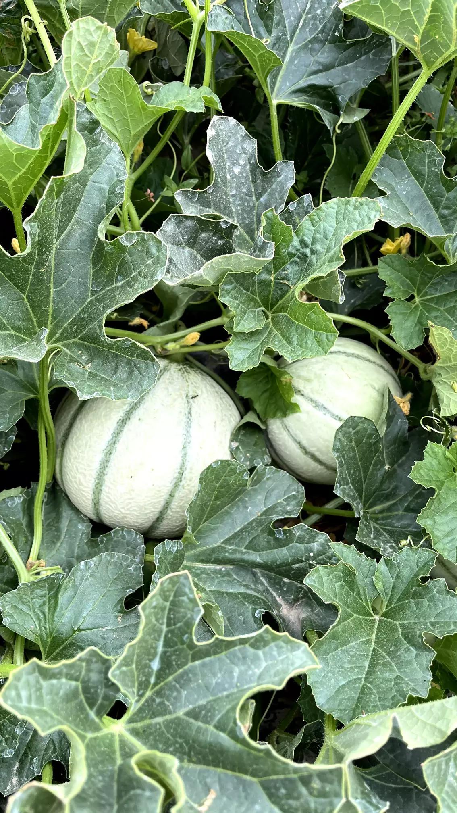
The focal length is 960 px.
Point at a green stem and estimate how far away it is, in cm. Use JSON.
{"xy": [40, 488], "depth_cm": 72.4}
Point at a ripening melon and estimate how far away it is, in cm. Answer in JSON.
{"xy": [143, 450], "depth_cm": 72.7}
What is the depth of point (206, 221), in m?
0.70
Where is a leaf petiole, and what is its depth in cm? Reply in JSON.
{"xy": [391, 132], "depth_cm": 69.8}
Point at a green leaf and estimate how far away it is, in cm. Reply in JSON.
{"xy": [248, 551], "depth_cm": 71.9}
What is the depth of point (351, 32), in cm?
76.1
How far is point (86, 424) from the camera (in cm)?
74.7
